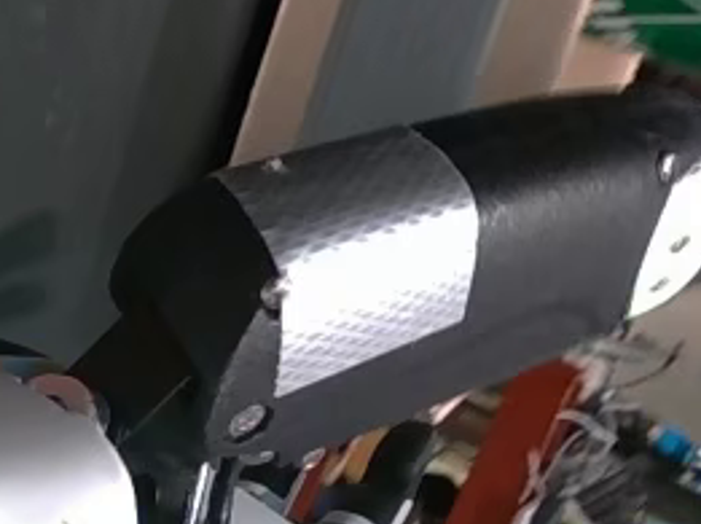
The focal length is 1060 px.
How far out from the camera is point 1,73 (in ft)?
0.781

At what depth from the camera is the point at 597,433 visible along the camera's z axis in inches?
69.91

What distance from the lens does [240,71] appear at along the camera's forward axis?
13.57 inches

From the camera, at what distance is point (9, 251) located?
0.269 m

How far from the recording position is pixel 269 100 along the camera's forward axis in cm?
33.1

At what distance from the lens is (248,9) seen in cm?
33.3
